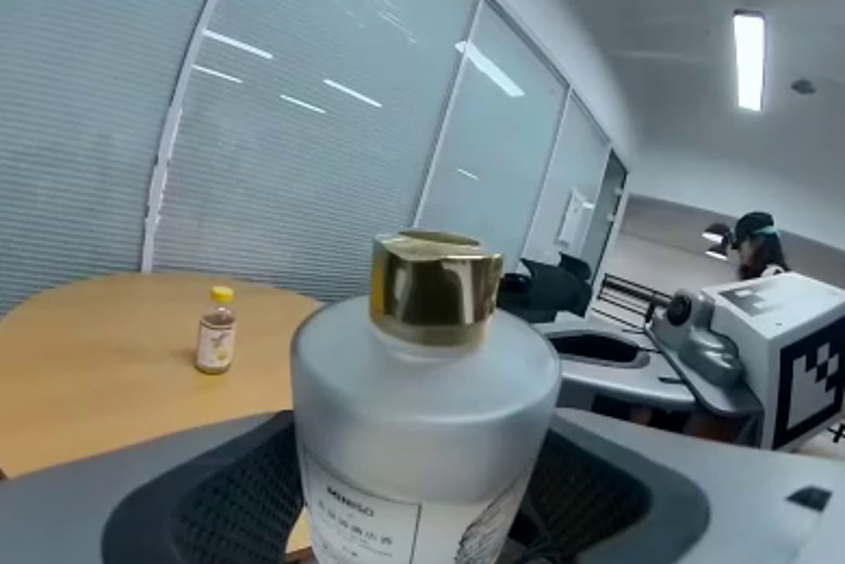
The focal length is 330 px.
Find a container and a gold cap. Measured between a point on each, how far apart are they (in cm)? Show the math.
Container: pixel (217, 324), depth ≈ 55.0 cm
Gold cap: pixel (434, 283), depth ≈ 6.1 cm
Offset across the image ≈ 39.7 cm
Depth offset = 55.0 - 6.1 = 48.9 cm
Total distance = sqrt(offset across the image^2 + depth offset^2) = sqrt(39.7^2 + 48.9^2) = 63.0 cm
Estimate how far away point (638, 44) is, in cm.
257.2
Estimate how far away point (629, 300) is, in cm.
453.4
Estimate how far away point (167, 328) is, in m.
0.648
